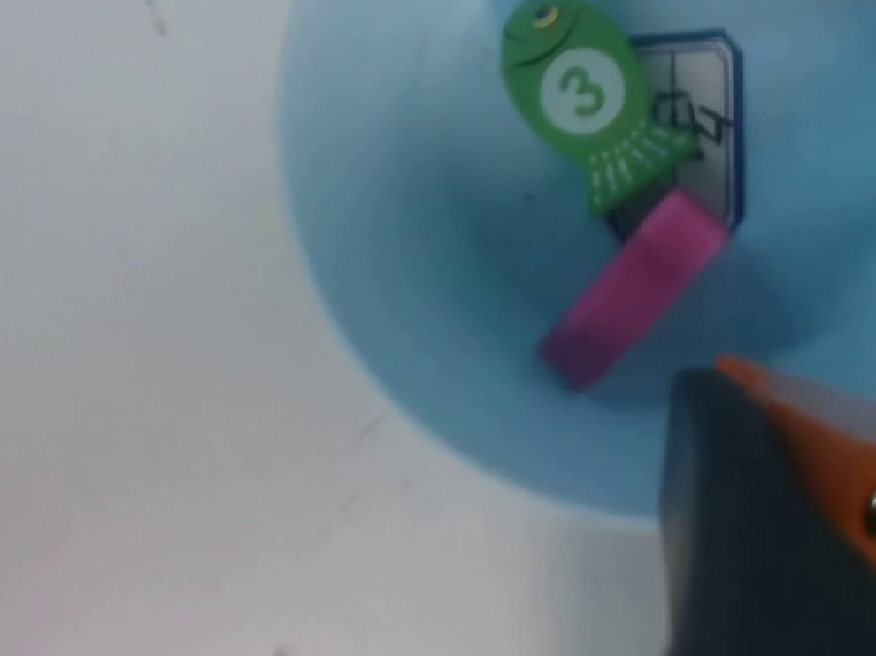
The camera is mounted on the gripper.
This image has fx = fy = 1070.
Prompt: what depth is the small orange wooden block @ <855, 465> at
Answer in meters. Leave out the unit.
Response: 0.105

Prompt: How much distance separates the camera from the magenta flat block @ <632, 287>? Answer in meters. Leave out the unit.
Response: 0.191

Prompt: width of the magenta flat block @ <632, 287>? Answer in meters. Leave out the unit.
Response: 0.013

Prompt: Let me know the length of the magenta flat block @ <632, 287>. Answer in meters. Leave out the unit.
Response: 0.040

